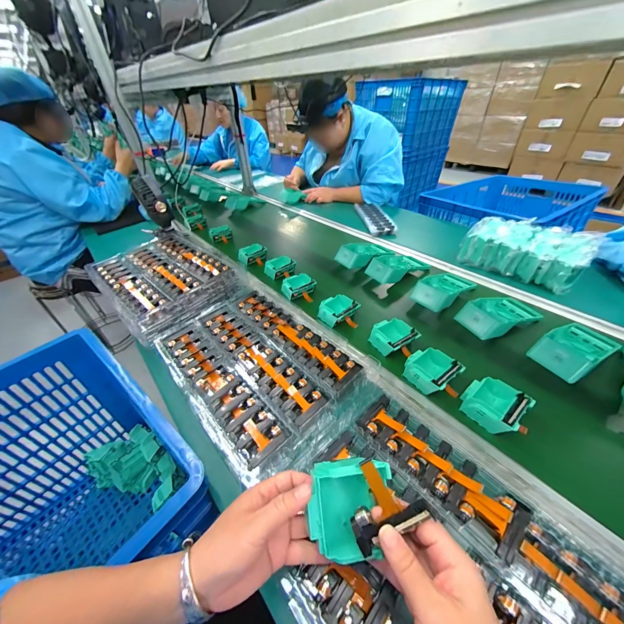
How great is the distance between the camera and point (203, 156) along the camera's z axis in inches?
79.51

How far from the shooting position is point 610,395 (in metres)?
0.472

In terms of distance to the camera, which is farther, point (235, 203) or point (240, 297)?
point (235, 203)

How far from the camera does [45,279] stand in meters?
1.228

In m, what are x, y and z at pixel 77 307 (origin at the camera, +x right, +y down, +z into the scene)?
(-1.282, -0.024, 1.468)

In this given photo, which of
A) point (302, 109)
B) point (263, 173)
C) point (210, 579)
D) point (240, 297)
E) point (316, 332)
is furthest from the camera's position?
point (263, 173)

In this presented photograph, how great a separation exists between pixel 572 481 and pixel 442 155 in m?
2.383

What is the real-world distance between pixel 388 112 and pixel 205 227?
157.0 centimetres

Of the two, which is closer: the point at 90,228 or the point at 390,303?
the point at 390,303

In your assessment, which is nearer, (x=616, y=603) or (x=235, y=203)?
(x=616, y=603)

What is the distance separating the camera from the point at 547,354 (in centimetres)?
48.5

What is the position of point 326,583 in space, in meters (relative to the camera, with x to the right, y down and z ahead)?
(0.014, 0.273, 0.271)

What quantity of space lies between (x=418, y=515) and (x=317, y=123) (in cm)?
130.8

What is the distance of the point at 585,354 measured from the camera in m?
0.501

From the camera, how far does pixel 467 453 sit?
365mm

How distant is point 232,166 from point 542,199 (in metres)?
1.956

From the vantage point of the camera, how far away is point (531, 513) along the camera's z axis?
30.4 centimetres

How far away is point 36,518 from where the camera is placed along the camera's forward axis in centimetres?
63.8

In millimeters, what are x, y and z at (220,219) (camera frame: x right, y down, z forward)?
(-453, -458, 1324)

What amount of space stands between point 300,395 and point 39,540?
78.7 centimetres

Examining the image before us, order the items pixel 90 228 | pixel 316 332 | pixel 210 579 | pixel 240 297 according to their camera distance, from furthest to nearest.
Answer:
pixel 90 228
pixel 240 297
pixel 316 332
pixel 210 579

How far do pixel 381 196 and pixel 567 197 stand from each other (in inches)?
37.83

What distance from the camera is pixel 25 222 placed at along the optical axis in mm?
1080
